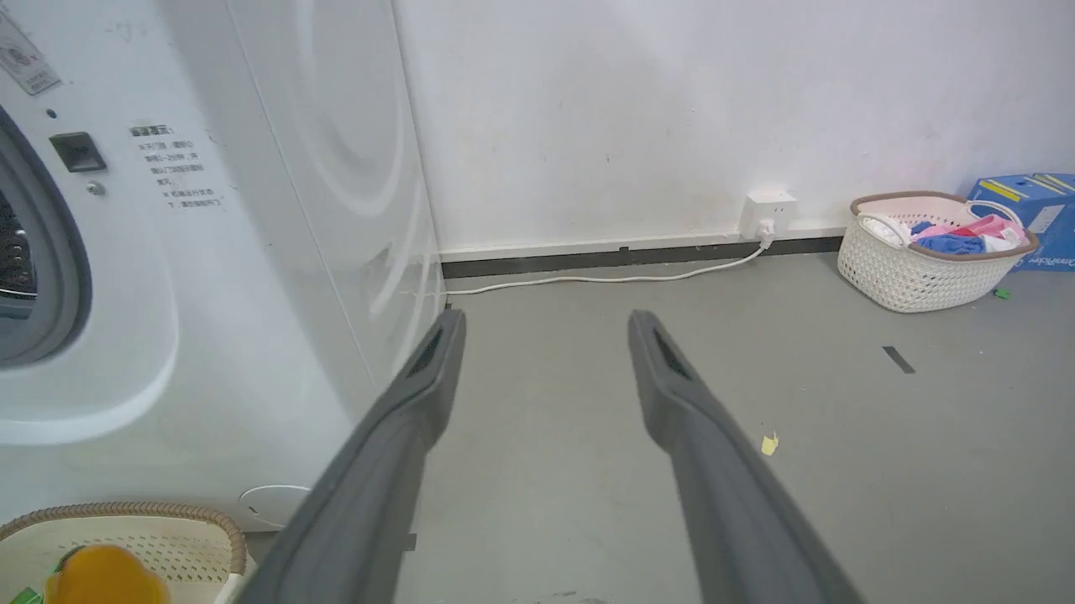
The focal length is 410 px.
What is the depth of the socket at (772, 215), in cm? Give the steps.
True span ≈ 11.3 cm
Opposite edges: (741, 215), (794, 215)
Apparent span = 794 - 741 = 53 px
Depth = focal length × true span / apparent span = 410 × 11.3 / 53 = 87.4 cm
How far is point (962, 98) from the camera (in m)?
0.791
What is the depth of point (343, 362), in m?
0.353
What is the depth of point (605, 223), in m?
0.886
